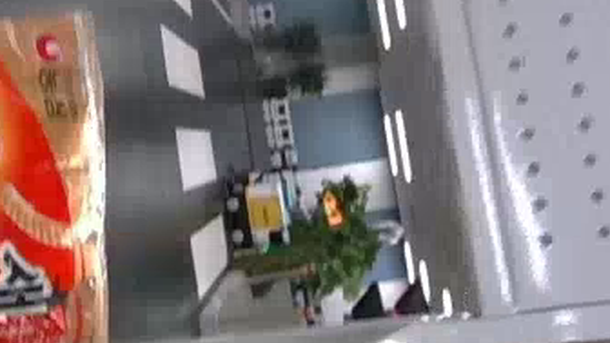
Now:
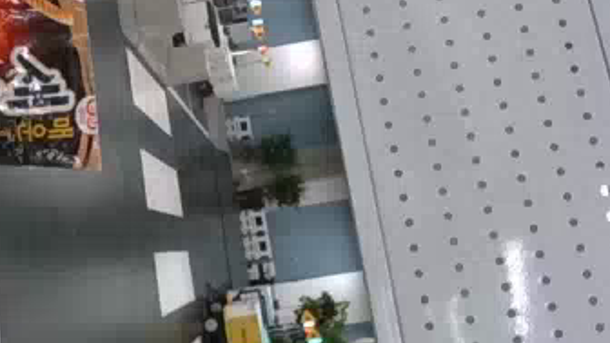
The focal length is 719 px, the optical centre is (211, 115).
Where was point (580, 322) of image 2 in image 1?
out of view
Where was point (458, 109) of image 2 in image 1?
out of view
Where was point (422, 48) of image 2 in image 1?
out of view
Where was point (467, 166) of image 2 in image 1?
out of view
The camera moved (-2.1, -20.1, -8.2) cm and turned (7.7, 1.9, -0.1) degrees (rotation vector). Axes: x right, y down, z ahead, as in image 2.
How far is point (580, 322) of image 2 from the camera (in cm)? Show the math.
Match in image 1: out of view, so can't triangulate
Estimated depth ~ 40.3 cm
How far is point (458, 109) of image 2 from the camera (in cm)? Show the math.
Match in image 1: out of view, so can't triangulate
Estimated depth ~ 44.9 cm
